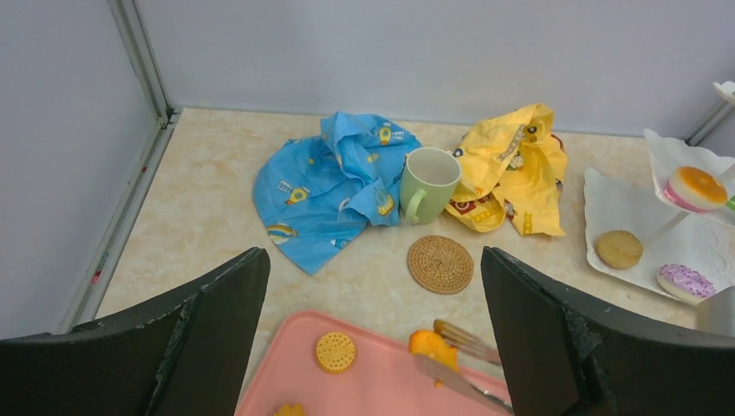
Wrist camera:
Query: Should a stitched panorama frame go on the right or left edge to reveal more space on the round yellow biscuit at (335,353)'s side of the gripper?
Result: Left.
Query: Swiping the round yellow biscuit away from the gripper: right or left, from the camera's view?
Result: Left.
